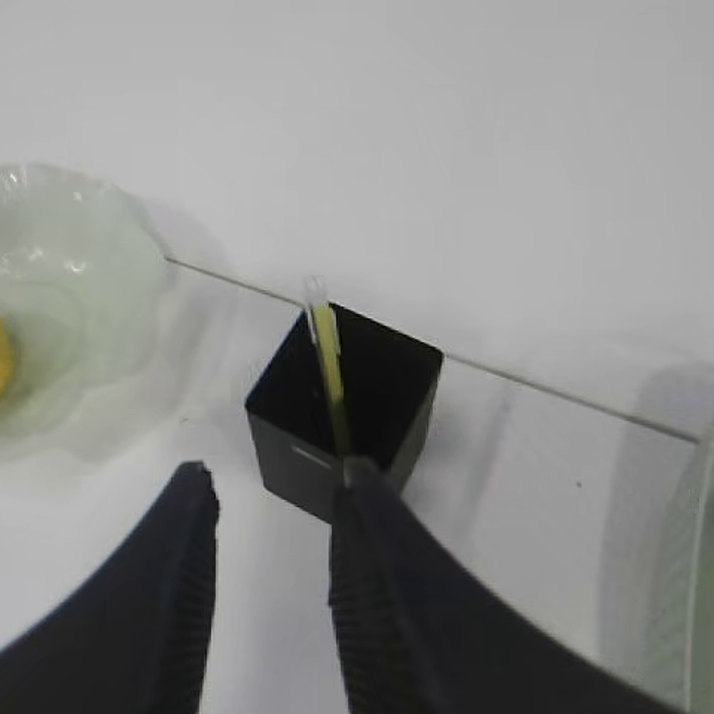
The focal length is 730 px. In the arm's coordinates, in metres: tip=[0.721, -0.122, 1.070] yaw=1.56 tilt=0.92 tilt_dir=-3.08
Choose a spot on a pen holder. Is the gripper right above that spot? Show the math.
Pen holder: at (356, 424)
Spot straight below the gripper: (309, 644)
Error right in the image ~ 0.033 m
Error up in the image ~ 0.117 m
Image right, in the arm's axes = (cos(yaw), sin(yaw)) = (cos(1.56), sin(1.56)) = (0.011, 1.000)
Image up, in the arm's axes = (-sin(yaw), cos(yaw)) = (-1.000, 0.011)
Move = error right * image right + error up * image up = 0.033 * (0.011, 1.000) + 0.117 * (-1.000, 0.011) = (-0.117, 0.034) m
Target = tip + move = (0.721, -0.122) + (-0.117, 0.034) = (0.604, -0.088) m
Distance to move = sqrt((-0.117)**2 + 0.034**2) = 0.122 m
Lined up (within 0.02 m)? 0.122 >= 0.02, so no
